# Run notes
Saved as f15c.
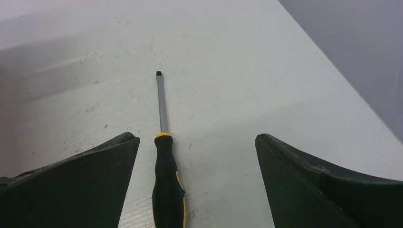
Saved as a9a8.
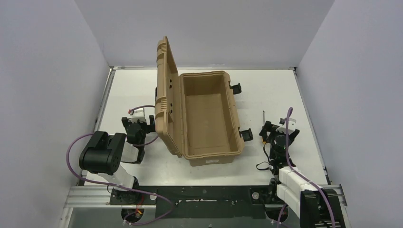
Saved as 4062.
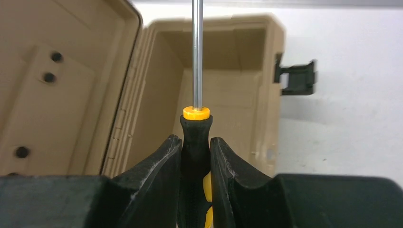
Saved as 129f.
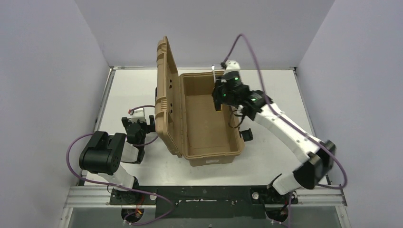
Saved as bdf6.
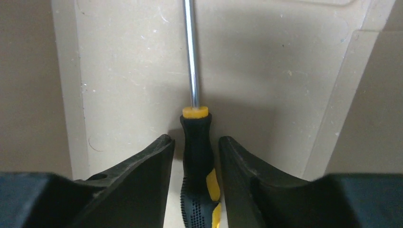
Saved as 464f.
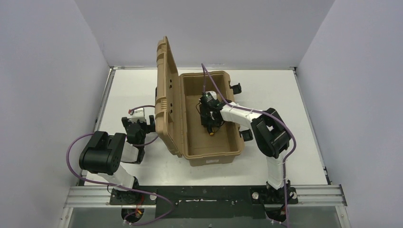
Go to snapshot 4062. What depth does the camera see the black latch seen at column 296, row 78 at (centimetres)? 31.5cm
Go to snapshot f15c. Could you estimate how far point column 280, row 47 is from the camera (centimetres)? 29.9cm
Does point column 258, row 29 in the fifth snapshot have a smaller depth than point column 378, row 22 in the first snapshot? Yes
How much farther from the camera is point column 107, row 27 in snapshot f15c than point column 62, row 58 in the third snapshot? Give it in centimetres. 7.2cm
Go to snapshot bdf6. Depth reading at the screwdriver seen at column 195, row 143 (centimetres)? 13.6cm
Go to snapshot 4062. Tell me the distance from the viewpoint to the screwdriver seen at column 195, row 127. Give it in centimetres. 12.9cm
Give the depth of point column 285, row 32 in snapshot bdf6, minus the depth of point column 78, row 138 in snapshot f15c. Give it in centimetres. -12.4cm
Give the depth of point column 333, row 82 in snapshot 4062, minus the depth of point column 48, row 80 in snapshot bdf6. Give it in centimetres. 30.7cm
